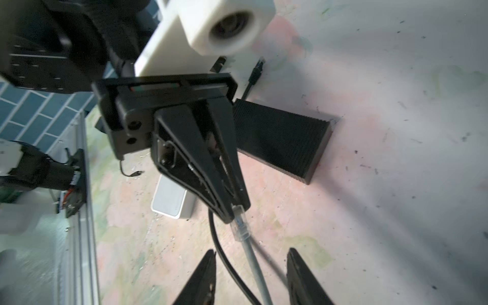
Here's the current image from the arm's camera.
how much left or right till im lined up with the black ribbed box at (280, 140)
A) left: 4.1 centimetres B) right: 4.1 centimetres
B) right: 4.1 centimetres
Robot, how far are your fingertips from the plug at (242, 226)?
1.9 centimetres.
